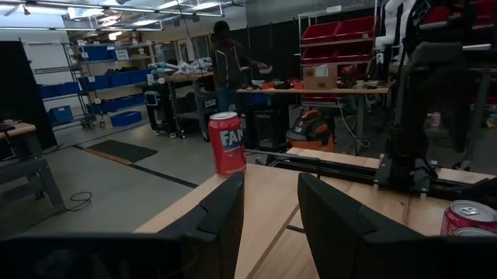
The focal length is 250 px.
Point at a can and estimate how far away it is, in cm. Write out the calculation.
Position in the image: (225, 124)
Edges: (212, 146), (242, 140)
Size in the image = sqrt((242 - 212)^2 + (146 - 140)^2) = 31 px
Physical size: about 6.0 cm
Distance = focal length * physical size / size in the image = 250 * 6.0 / 31 = 48.4 cm
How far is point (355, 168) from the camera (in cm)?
76.9
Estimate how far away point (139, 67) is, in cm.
556.8
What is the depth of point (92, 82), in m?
4.891
